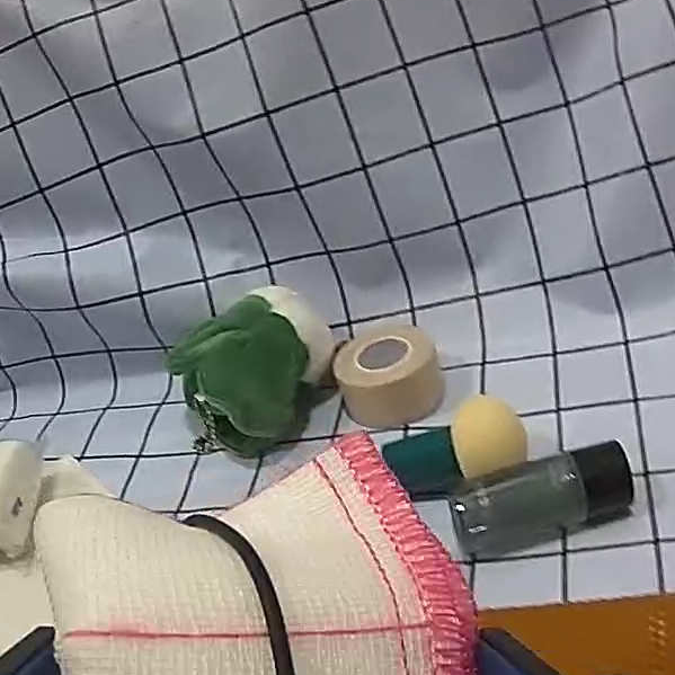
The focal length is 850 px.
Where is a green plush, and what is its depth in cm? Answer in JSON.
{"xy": [242, 363], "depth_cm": 37.6}
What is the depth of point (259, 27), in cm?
36.4
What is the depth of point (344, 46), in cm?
36.1
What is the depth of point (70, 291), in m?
0.432
